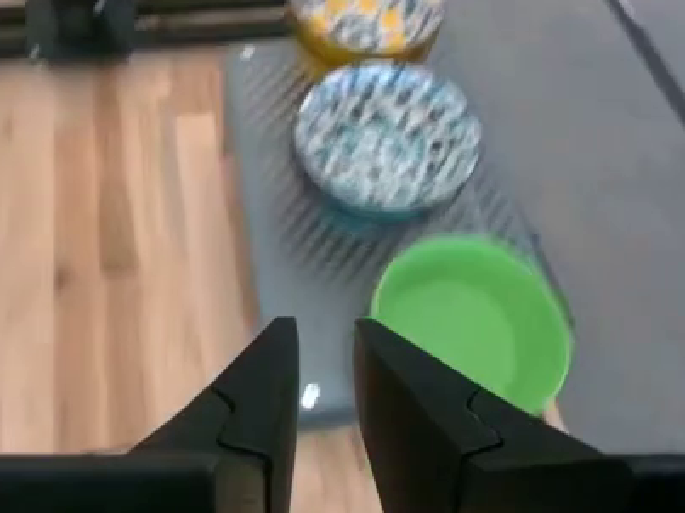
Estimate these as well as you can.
1. The plain green bowl at (464, 298), left or right of the fingertips, and how much?
About 0.124 metres right, I think.
2. Fingertips to the blue-and-white patterned mini bowl at (384, 133), what's the distance?
0.296 metres.
3. What is the depth gap between the gripper fingertips and the plain green bowl at (464, 298), along the approach direction only?
Around 0.257 metres forward.
